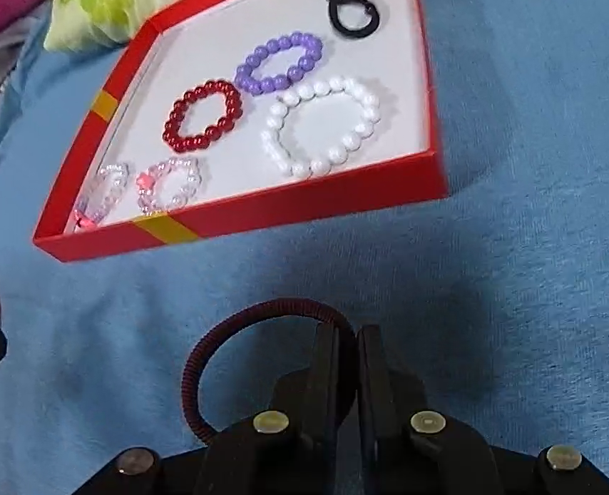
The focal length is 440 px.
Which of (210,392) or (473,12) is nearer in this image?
(210,392)

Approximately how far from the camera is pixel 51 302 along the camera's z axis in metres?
0.271

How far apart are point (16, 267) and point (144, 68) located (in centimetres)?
21.8

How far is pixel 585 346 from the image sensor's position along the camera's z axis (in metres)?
0.124

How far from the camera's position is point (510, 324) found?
5.52 inches

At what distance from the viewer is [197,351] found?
0.135 meters

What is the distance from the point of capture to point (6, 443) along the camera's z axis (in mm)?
236

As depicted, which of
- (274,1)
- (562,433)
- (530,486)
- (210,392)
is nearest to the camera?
(530,486)

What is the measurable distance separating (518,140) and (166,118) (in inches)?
9.59

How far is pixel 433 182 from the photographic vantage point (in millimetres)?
169

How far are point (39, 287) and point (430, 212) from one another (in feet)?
0.920

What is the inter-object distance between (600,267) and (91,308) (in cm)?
26.6

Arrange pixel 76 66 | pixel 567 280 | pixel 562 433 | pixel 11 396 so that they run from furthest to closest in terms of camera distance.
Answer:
pixel 76 66 > pixel 11 396 > pixel 567 280 > pixel 562 433

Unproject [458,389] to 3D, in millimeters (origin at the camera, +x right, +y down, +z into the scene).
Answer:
(52, 49, 138)

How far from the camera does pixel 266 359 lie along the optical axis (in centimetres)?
17.8

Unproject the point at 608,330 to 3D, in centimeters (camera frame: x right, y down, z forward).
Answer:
(10.3, 3.0, 12.2)

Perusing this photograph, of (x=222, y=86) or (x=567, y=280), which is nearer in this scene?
(x=567, y=280)

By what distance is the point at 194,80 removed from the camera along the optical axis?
316 mm

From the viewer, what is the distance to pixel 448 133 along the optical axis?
0.630ft

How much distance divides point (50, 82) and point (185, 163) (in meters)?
0.466

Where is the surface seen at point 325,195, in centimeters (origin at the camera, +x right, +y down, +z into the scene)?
(0.9, -2.2, 18.3)

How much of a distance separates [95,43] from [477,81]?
461 millimetres

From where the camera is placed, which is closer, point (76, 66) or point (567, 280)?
point (567, 280)
